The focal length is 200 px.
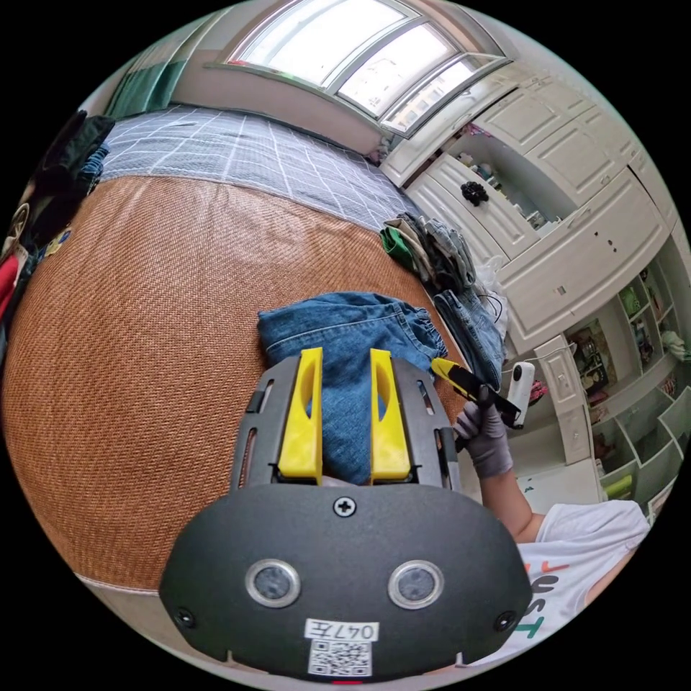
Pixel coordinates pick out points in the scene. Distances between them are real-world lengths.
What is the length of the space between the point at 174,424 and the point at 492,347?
6.190 feet

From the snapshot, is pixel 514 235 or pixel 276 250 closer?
pixel 276 250

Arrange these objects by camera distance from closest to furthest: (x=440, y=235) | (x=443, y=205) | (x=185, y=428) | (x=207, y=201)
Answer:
(x=185, y=428) → (x=207, y=201) → (x=440, y=235) → (x=443, y=205)

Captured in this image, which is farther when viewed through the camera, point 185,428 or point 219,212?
point 219,212

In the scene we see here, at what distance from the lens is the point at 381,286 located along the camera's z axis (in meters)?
1.057

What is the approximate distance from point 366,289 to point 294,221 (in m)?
0.512

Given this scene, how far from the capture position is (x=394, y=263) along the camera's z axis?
4.238ft

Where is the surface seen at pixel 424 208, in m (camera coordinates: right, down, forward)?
(1.287, -2.385, 2.747)

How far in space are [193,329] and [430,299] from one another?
1.413 metres

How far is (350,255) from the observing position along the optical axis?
1.030m

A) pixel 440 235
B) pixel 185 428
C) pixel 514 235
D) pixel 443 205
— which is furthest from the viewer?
pixel 443 205

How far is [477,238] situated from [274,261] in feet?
9.652

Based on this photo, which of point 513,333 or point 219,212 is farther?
point 513,333

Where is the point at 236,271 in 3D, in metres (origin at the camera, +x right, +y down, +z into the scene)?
(-0.379, -0.276, 0.603)

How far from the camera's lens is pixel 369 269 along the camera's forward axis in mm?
1076

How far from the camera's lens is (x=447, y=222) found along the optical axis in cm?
249.7

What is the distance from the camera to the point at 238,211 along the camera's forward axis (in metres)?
0.677

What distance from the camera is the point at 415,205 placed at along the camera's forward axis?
9.358 ft

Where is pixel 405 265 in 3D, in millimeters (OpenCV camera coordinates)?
(423, -619, 1357)

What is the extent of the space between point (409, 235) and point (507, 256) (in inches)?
72.13

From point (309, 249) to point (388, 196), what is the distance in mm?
2550

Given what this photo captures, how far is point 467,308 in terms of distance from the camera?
1.403 m

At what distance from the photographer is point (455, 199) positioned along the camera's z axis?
234.8 cm
